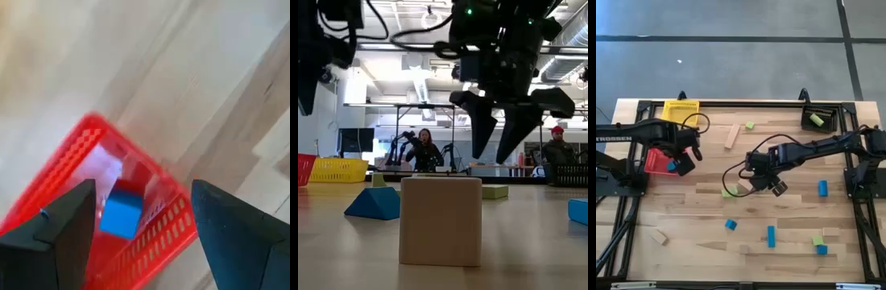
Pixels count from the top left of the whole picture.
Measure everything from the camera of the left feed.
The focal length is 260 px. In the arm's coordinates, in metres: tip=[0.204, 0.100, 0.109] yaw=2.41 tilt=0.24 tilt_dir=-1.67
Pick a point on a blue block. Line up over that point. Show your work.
Blue block: at (122, 213)
Going straight down, the gripper lands at: (156, 146)
Gap right in the picture: about -0.026 m
Gap up in the picture: about -0.052 m
Picture right, in the arm's axes = (cos(yaw), sin(yaw)) = (cos(2.41), sin(2.41)) = (-0.744, 0.668)
Picture up, in the arm's axes = (-sin(yaw), cos(yaw)) = (-0.668, -0.744)
Move = gap right * picture right + gap up * picture up = -0.026 * (-0.744, 0.668) + (-0.052) * (-0.668, -0.744) = (0.054, 0.021) m
New position = tip + move = (0.204, 0.100) + (0.054, 0.021) = (0.258, 0.121) m
Distance to move = sqrt(0.054^2 + 0.021^2) = 0.058 m
Lined up before the move (within 0.02 m)? 0.058 >= 0.02, so no
